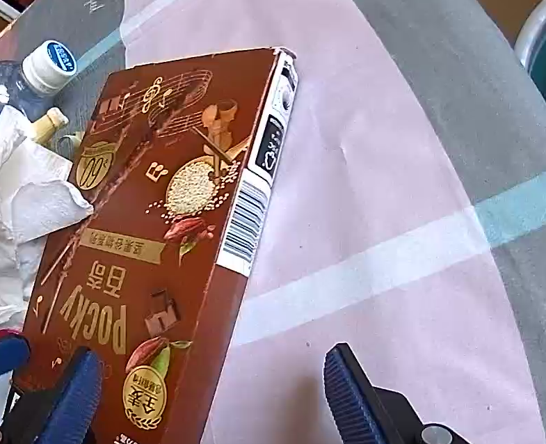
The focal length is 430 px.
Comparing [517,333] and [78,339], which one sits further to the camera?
[78,339]

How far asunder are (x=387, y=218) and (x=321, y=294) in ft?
0.109

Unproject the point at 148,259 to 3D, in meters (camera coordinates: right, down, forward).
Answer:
(-0.045, 0.013, 0.149)

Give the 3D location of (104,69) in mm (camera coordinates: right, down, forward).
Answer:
(-106, -101, 251)

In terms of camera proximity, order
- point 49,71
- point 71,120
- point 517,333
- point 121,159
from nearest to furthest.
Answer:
point 517,333, point 121,159, point 49,71, point 71,120

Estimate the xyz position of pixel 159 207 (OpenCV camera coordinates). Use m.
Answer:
(-0.042, -0.006, 0.155)

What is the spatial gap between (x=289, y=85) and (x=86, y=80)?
16.7 centimetres

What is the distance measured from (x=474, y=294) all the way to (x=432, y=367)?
25 mm

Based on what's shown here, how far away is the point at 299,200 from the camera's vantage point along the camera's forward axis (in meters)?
0.156

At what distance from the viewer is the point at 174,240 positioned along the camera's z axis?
14.7 centimetres

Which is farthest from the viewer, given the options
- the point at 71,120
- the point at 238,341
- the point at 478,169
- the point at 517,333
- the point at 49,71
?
the point at 71,120

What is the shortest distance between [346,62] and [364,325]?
10.4 cm

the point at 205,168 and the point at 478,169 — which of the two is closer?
the point at 478,169

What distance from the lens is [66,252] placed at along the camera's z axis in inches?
6.73

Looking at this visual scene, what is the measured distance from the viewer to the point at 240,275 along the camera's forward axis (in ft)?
0.481

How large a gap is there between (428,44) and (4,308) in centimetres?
23.0

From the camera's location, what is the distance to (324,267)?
0.143 m

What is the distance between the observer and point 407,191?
0.453 ft

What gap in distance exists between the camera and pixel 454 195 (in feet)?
0.427

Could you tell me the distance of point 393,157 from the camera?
0.474 ft

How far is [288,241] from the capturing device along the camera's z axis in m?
0.153

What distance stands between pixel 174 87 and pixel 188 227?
6.8 centimetres

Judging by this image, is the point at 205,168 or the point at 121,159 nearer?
the point at 205,168
